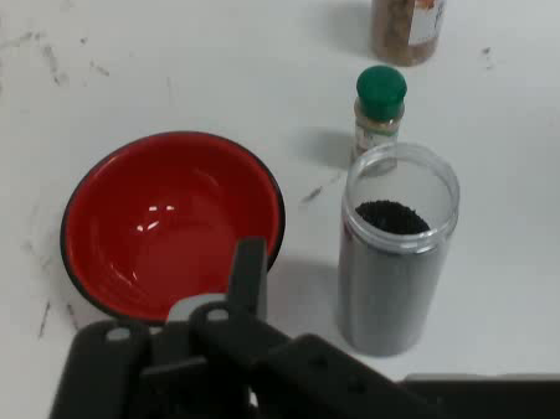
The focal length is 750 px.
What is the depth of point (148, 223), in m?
0.58
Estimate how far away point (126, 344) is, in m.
0.12
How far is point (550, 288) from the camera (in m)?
0.56
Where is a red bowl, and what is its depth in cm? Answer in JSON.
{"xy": [157, 218], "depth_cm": 58.6}
